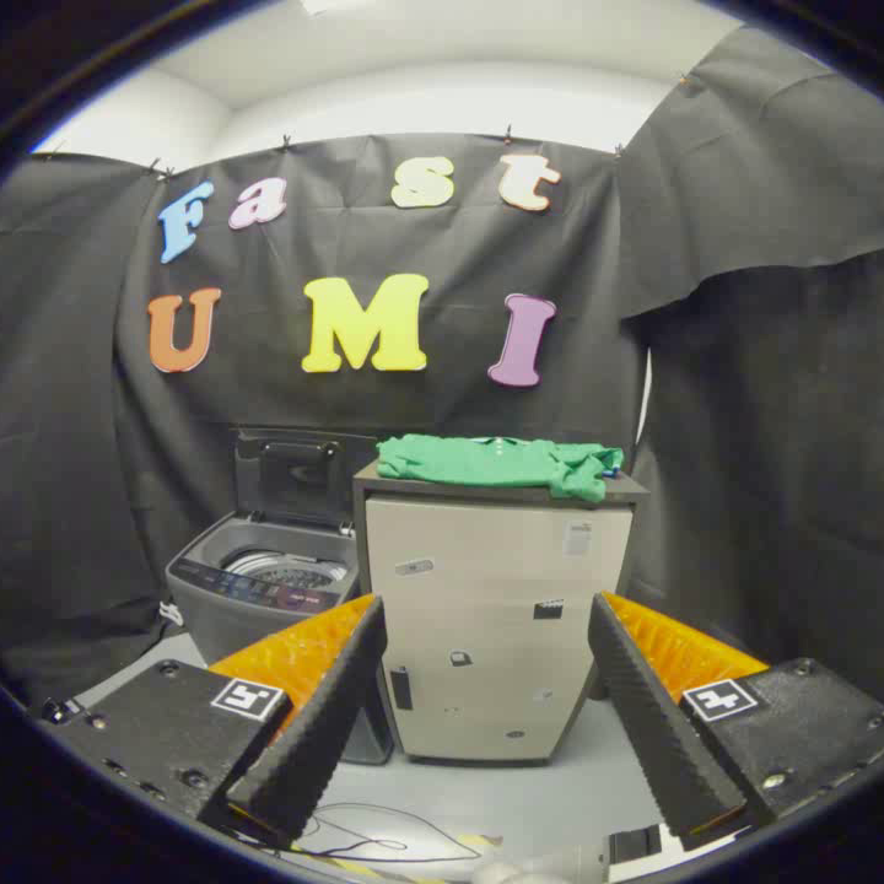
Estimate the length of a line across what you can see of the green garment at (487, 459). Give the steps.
Physical size: about 32.8 cm
Edges: (377, 447), (600, 473)
Size in pixels = sqrt((600 - 377)^2 + (473 - 447)^2) = 225 px
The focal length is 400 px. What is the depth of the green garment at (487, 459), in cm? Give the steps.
Depth = focal length * physical size / size in pixels = 400 * 32.8 / 225 = 58.3 cm
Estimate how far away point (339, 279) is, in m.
0.984
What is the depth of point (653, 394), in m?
1.043
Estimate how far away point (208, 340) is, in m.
0.956
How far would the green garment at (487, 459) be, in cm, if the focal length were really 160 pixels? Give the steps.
Depth = focal length * physical size / size in pixels = 160 * 32.8 / 225 = 23.3 cm
